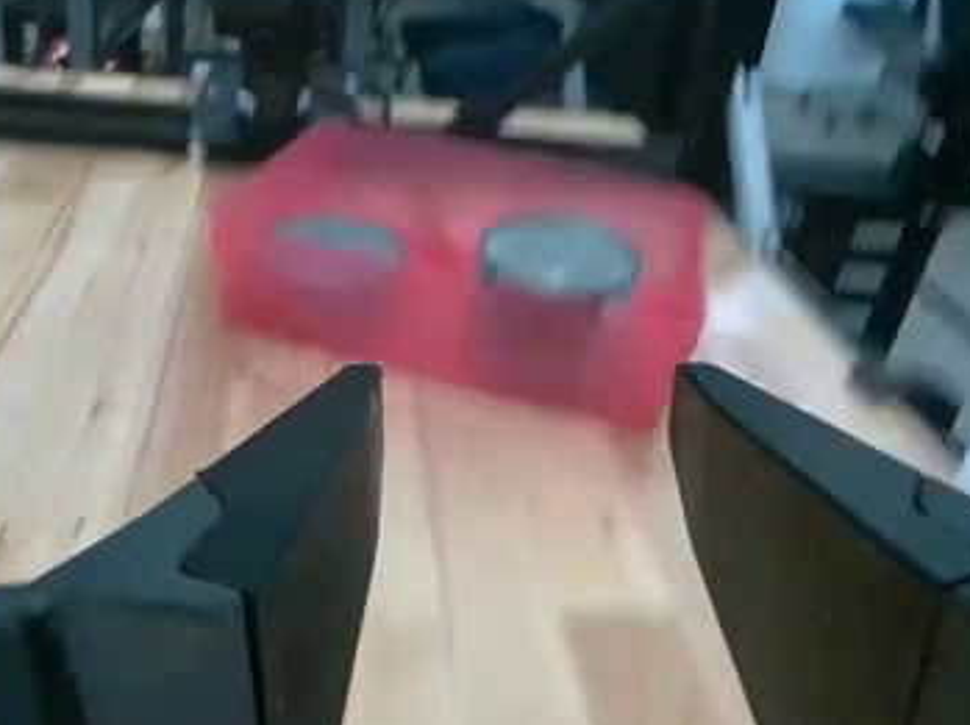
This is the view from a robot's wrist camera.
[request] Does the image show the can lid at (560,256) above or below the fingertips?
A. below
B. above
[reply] B.
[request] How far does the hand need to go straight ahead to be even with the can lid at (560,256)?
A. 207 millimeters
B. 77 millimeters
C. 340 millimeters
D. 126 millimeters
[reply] C.
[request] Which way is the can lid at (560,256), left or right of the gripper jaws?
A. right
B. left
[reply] A.
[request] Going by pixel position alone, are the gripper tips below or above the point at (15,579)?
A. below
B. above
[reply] B.
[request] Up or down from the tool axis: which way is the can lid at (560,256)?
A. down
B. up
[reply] A.
